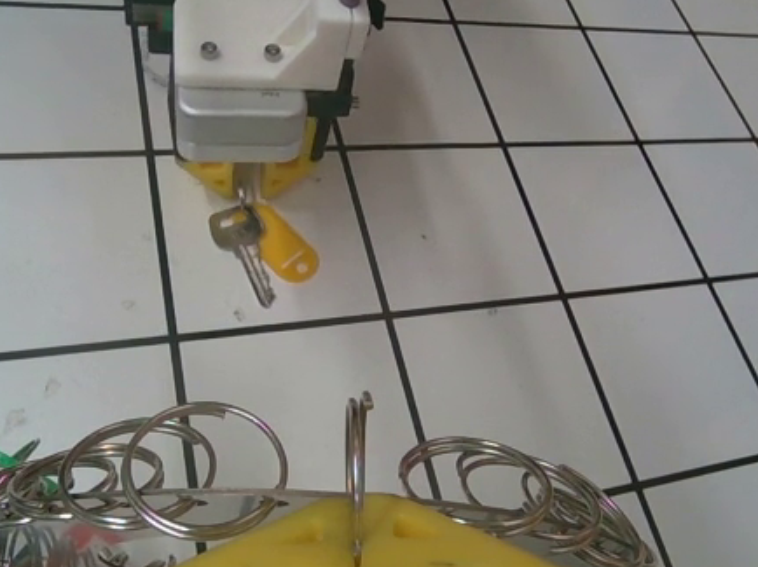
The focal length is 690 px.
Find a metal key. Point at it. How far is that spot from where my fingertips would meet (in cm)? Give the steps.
Where the fingertips would meet: pixel (359, 537), depth ≈ 9.3 cm
Metal key: pixel (236, 227), depth ≈ 32.6 cm
Forward = object depth - fingertip depth = 32.6 - 9.3 = 23.3 cm
Right of the fingertips ≈ -5.3 cm
Down from the fingertips ≈ -6.1 cm
Distance = sqrt(forward^2 + right^2 + down^2) = sqrt(23.3^2 + (-5.3)^2 + (-6.1)^2) = 24.7 cm
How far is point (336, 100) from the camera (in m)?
0.227
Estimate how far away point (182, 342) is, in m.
0.296
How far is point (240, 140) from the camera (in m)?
0.227
